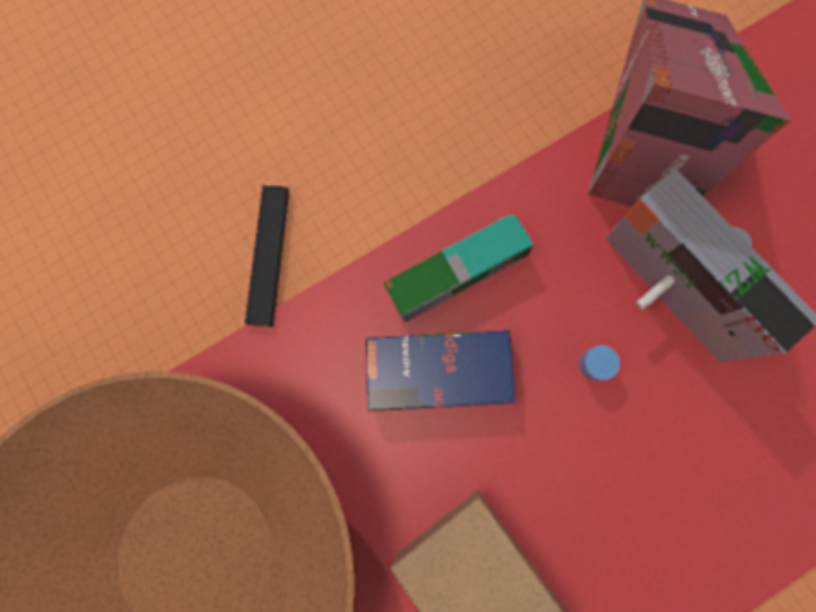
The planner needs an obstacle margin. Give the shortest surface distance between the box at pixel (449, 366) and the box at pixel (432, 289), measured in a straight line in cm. 0.9
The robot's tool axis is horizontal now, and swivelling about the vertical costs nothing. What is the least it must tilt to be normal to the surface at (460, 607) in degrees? 90
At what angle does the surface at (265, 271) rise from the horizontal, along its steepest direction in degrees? 1
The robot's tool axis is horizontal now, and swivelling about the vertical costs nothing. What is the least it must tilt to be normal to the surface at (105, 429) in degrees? 41
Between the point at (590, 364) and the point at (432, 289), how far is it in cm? 8.4
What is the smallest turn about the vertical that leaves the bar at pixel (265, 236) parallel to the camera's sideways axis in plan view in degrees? 86
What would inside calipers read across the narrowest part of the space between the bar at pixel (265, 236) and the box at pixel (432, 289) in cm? 5.8
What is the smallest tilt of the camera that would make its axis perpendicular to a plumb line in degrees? 80
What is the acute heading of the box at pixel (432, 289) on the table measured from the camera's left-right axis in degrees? 28
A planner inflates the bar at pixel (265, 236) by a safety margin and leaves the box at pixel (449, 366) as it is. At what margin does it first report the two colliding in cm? 5.2
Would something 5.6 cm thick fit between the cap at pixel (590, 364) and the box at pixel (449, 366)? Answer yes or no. no
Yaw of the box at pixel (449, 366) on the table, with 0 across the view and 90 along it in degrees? 2
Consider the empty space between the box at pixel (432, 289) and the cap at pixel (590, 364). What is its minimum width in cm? 5.7
